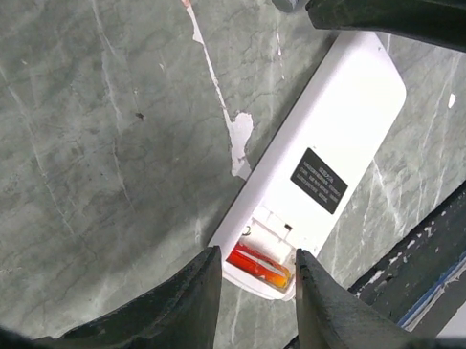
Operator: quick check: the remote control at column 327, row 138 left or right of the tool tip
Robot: The lateral correction needed for the remote control at column 327, row 138 is to the right.
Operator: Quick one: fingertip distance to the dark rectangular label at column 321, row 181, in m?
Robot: Measured from the fingertips, the dark rectangular label at column 321, row 181 is 0.061 metres away.
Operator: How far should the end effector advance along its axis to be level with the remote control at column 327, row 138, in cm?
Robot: Depth-wise, along the approach, the remote control at column 327, row 138 lies in front of the fingers by 6.4 centimetres.
